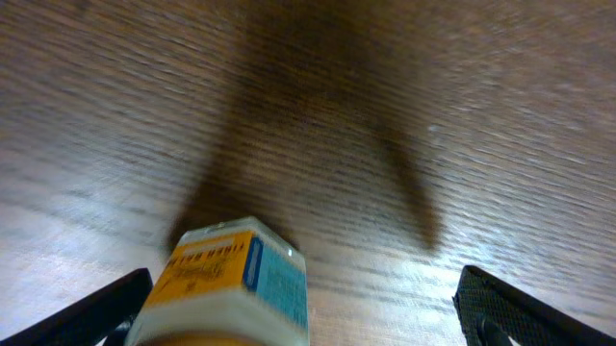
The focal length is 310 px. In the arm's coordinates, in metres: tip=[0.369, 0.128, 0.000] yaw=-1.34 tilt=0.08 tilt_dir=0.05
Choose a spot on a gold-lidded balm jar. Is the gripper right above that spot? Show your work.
Gold-lidded balm jar: at (227, 293)
Spot straight below the gripper: (305, 284)
Gap right in the image ≈ -0.017 m
Gap up in the image ≈ 0.017 m, after correcting for the viewing angle (in raw pixels, the point is below the landing spot)
Image right, in the arm's axes = (cos(yaw), sin(yaw)) = (cos(-1.34), sin(-1.34)) = (0.229, -0.973)
Image up, in the arm's axes = (-sin(yaw), cos(yaw)) = (0.973, 0.229)
Move = gap right × image right + gap up × image up = -0.017 × (0.229, -0.973) + 0.017 × (0.973, 0.229) = (0.013, 0.020) m
Goal = tip + move = (0.369, 0.128) + (0.013, 0.020) = (0.382, 0.148) m
Length of the move = √(0.013² + 0.020²) = 0.024 m
Lined up (within 0.02 m)? 0.024 ≥ 0.02, so no
